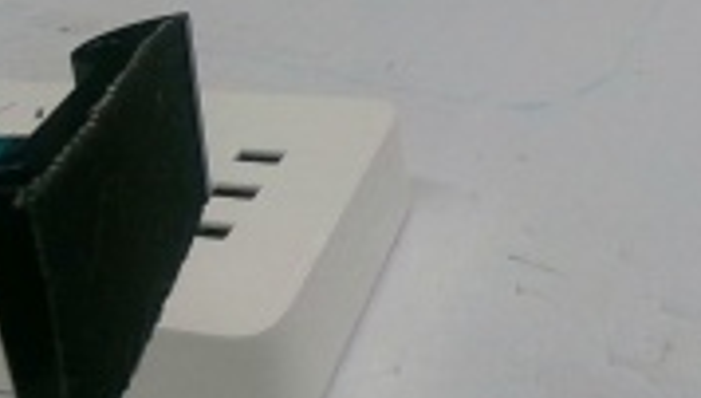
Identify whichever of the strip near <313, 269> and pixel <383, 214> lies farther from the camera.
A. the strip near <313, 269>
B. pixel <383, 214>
B.
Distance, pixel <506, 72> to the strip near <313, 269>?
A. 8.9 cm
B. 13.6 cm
B.
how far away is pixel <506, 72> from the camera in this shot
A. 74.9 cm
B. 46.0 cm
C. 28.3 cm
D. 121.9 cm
C.
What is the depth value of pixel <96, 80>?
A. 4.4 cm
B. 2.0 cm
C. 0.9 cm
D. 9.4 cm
D.
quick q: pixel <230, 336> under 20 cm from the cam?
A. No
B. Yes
B.
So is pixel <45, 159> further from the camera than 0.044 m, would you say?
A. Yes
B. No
A.
